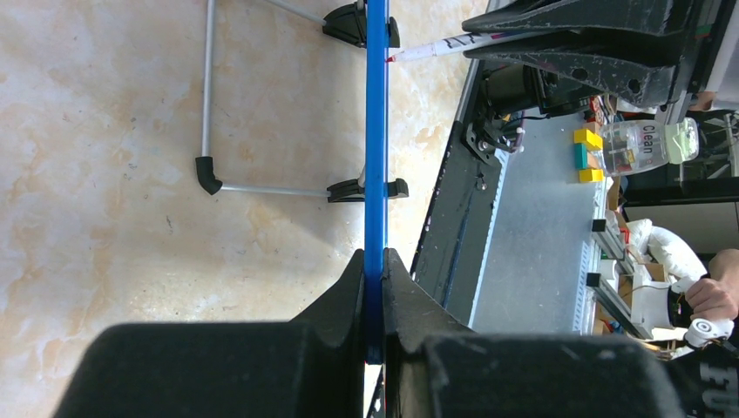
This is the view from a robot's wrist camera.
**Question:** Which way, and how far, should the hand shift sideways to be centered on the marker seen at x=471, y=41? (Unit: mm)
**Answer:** Probably 62mm to the right.

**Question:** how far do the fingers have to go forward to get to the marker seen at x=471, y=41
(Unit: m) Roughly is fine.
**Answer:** 0.16m from the fingertips.

